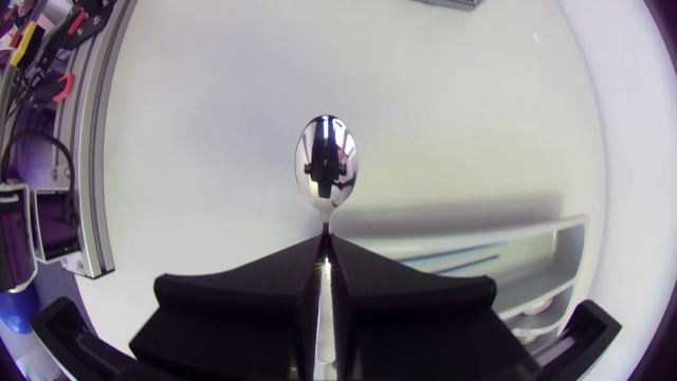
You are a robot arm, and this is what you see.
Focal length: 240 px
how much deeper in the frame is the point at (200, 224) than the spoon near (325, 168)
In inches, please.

3.4in

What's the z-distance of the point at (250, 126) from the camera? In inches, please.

7.6in

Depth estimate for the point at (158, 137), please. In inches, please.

7.3in

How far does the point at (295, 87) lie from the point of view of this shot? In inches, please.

7.8in

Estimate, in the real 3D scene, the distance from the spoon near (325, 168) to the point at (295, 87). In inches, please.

4.9in

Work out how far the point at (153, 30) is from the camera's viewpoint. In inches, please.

7.2in

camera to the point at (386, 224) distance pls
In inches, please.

7.9in

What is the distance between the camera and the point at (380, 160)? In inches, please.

8.0in

